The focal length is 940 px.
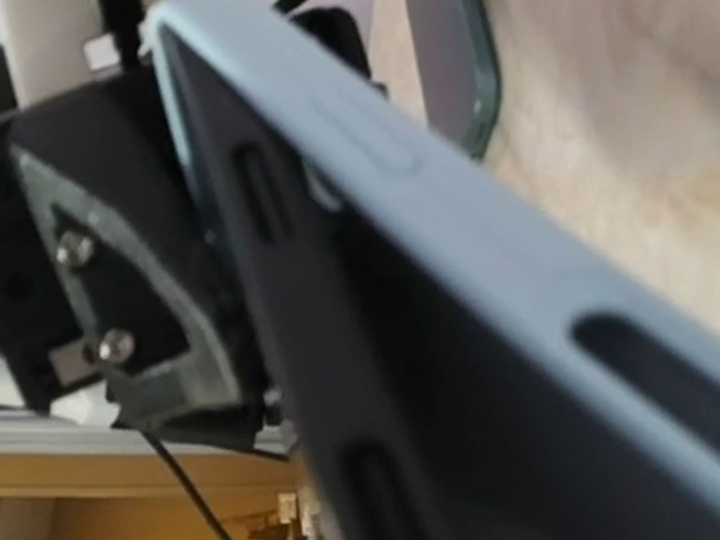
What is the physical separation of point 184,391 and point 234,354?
3.8 centimetres

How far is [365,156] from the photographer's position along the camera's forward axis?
0.292 feet

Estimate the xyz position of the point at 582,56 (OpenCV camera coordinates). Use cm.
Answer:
(5.9, -5.7, 24.3)

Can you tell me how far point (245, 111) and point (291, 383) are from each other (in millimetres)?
35

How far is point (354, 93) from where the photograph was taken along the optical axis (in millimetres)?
97

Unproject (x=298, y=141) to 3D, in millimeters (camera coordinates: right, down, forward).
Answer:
(-6, -13, 94)

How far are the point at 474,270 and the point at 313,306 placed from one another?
16 millimetres

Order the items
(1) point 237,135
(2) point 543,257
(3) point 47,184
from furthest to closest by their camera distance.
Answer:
1. (3) point 47,184
2. (1) point 237,135
3. (2) point 543,257

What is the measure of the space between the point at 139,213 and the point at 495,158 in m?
0.202

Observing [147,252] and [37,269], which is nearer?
[147,252]

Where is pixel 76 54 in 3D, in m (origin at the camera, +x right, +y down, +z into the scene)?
(-0.062, -0.047, 0.200)

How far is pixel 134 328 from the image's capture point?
0.181m

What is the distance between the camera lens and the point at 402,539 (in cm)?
7.0

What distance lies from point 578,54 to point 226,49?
0.162m

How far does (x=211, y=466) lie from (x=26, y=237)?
1592 mm

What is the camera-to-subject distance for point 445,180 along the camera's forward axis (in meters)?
0.086

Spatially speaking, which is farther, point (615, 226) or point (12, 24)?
point (615, 226)

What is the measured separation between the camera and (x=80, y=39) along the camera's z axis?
0.653 feet

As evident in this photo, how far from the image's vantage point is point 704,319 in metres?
0.181

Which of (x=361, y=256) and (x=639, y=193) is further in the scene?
(x=639, y=193)

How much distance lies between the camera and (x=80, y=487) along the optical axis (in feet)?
5.617

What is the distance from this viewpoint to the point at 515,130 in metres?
0.303

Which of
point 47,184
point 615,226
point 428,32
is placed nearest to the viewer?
point 47,184
